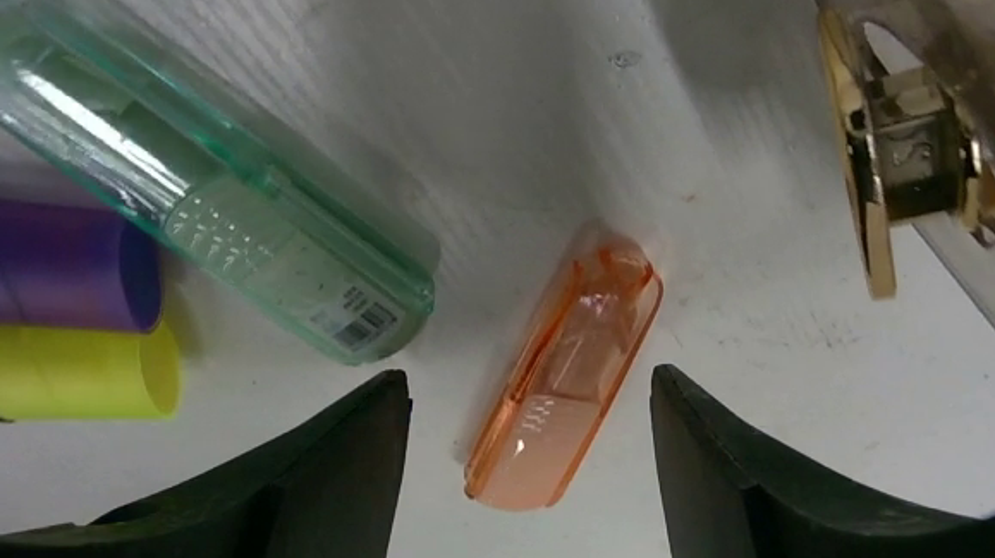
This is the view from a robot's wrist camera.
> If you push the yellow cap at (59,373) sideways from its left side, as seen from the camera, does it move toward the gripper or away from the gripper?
toward the gripper
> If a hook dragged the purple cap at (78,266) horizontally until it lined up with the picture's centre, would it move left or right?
right
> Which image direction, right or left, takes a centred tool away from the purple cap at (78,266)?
right
